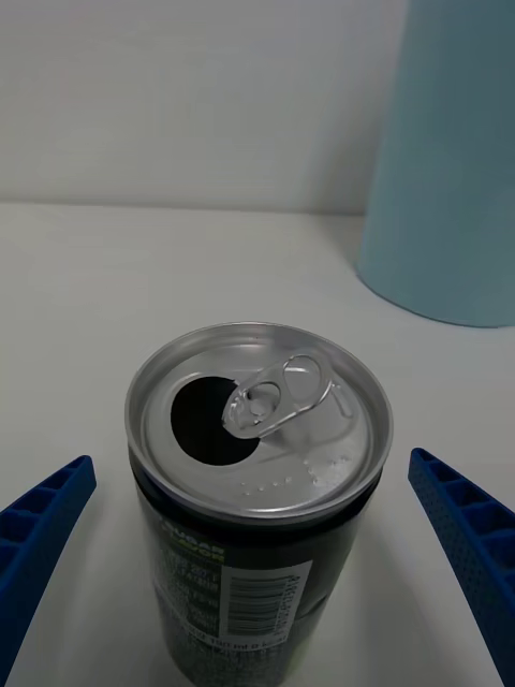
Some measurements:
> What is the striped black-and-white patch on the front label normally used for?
Scanning the product at checkout
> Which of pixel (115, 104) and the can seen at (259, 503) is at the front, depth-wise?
the can seen at (259, 503)
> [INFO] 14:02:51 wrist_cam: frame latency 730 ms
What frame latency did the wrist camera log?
The log gives a frame latency of 730 ms.
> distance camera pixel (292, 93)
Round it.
0.39 m
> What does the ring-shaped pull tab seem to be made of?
It seems to be made of silvery metal.
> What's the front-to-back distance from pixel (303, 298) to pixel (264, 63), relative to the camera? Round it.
0.06 m
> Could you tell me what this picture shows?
An opened drink can stands on a white surface between two blue gripper fingers, with a pale blue rounded object behind it to the right.
